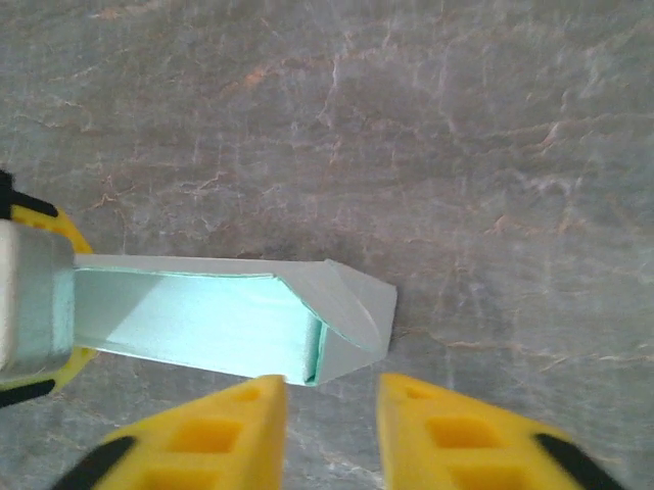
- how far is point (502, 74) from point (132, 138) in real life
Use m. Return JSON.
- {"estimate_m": 0.269}
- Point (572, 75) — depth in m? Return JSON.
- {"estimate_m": 0.215}
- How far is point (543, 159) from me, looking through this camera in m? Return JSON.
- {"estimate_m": 0.215}
